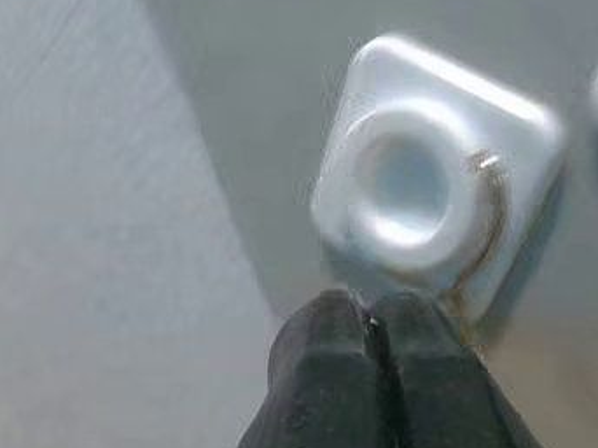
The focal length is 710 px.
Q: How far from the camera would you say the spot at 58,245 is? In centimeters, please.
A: 22.2 cm.
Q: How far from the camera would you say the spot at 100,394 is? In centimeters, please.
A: 22.4 cm.
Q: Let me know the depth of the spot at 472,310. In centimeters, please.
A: 11.4 cm.
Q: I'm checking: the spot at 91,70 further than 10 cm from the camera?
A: Yep.
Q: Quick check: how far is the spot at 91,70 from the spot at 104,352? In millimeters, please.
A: 84 mm.
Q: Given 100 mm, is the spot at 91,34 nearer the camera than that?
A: Nope.
